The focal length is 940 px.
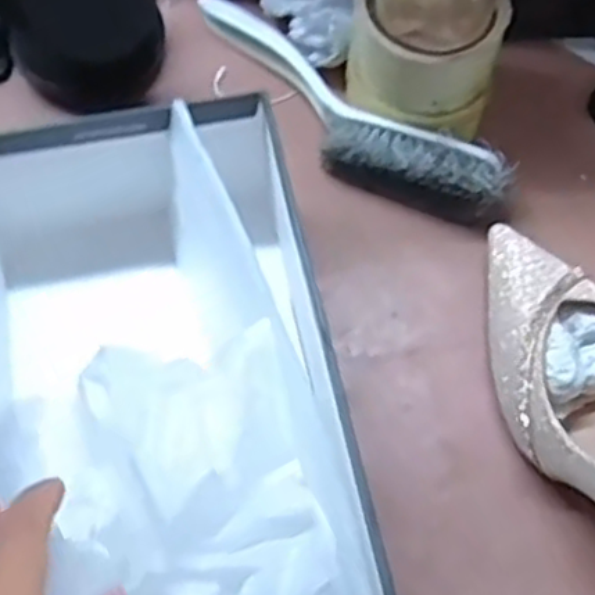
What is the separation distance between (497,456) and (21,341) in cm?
25.3

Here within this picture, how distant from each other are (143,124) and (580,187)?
0.862ft

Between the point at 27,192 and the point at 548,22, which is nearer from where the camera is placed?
the point at 27,192

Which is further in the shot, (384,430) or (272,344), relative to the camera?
(384,430)

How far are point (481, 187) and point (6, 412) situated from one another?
10.78 inches

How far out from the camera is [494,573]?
0.452 meters

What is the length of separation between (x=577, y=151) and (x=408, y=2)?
15.3 centimetres

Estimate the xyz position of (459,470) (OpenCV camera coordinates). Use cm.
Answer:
(8.0, 8.5, 47.3)

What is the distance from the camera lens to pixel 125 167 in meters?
0.543

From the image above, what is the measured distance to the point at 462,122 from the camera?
21.34 inches

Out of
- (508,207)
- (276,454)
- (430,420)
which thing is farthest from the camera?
(508,207)

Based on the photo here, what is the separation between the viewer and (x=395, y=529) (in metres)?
0.463

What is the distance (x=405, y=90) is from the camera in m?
0.510

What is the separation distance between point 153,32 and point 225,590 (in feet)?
1.128

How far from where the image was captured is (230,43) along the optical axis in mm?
589

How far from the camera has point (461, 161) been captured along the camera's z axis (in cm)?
51.3

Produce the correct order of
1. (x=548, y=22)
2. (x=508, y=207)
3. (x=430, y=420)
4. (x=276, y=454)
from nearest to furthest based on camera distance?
(x=276, y=454), (x=430, y=420), (x=508, y=207), (x=548, y=22)

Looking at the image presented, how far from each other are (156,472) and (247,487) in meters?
0.036

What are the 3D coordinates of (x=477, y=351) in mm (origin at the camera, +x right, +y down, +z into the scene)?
(94, 27, 493)

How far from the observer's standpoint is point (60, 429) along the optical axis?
423mm

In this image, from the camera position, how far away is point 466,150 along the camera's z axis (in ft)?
1.689

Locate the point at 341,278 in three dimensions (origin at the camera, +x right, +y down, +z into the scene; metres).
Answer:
(0.025, -0.012, 0.528)
